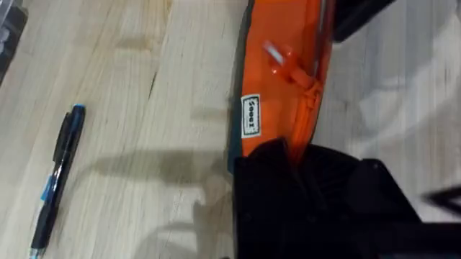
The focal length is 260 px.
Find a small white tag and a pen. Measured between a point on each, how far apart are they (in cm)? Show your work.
Small white tag: pixel (250, 100), depth: about 21.0 cm
Pen: pixel (73, 122), depth: about 24.4 cm
Difference across the image: about 16.3 cm
Depth difference = 24.4 - 21.0 = 3.4 cm
Distance = sqrt(difference across the image^2 + depth difference^2) = sqrt(16.3^2 + 3.4^2) = 16.7 cm
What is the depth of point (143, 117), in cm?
26.1
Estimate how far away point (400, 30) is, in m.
0.325
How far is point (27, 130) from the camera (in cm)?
24.5
